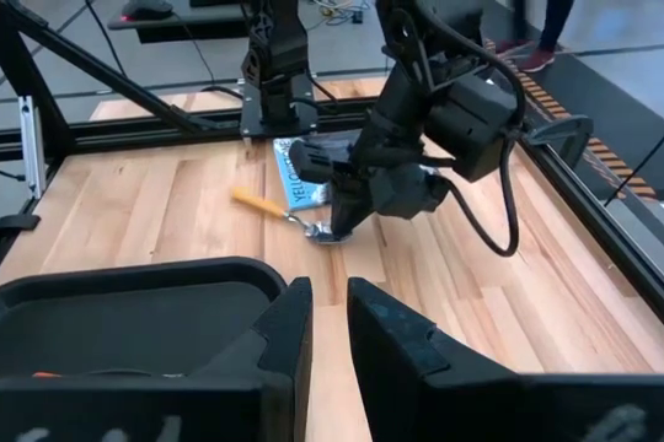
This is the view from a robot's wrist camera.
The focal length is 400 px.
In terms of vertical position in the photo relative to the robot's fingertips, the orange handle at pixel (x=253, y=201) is further up.
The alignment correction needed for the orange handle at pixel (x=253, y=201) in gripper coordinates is 7cm left and 11cm down.
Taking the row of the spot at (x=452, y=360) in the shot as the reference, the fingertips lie above it.
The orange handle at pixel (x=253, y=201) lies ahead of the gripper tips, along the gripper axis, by 42cm.
